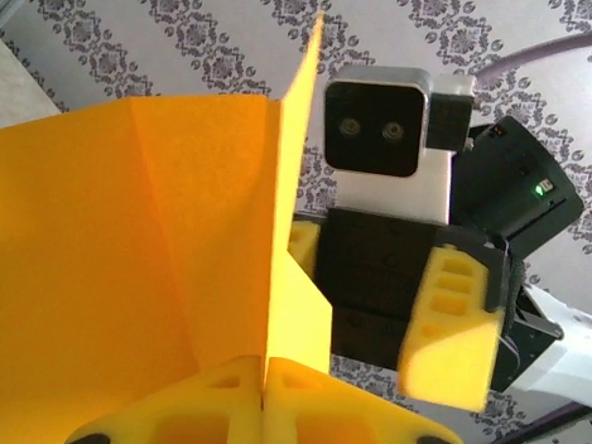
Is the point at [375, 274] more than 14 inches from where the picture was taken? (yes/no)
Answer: No.
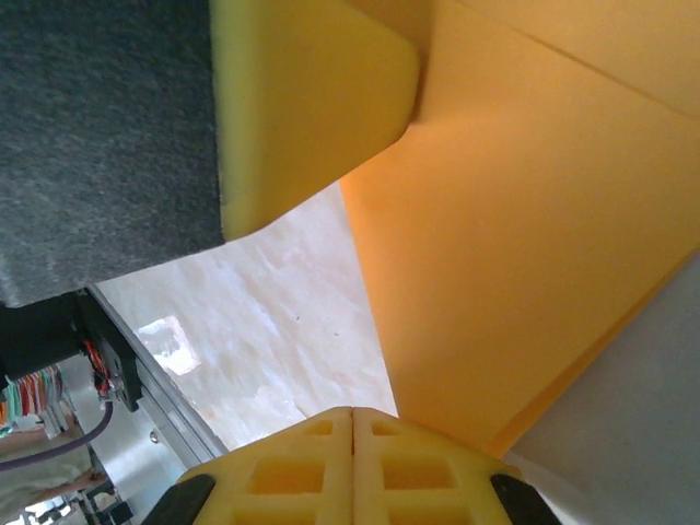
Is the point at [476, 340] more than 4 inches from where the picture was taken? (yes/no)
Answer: No.
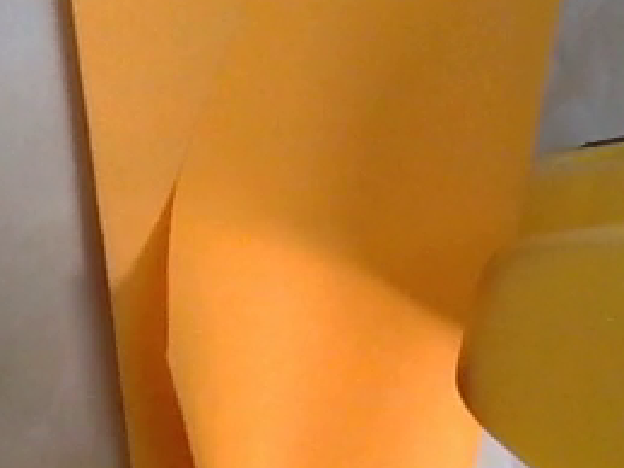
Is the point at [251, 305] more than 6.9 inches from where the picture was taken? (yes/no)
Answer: No.
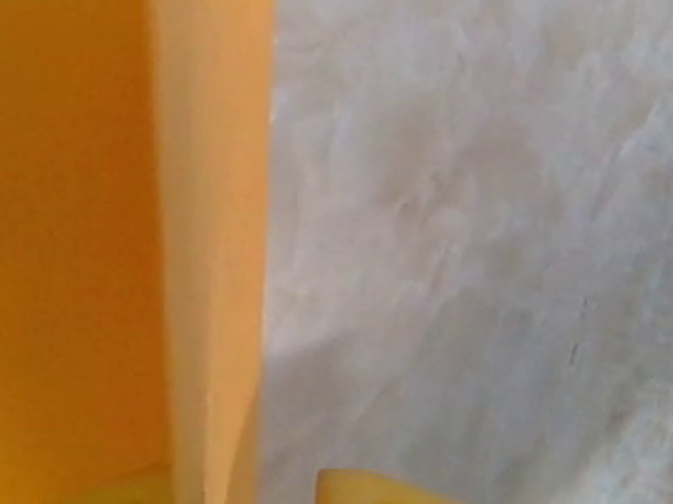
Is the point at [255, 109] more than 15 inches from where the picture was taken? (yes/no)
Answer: No.
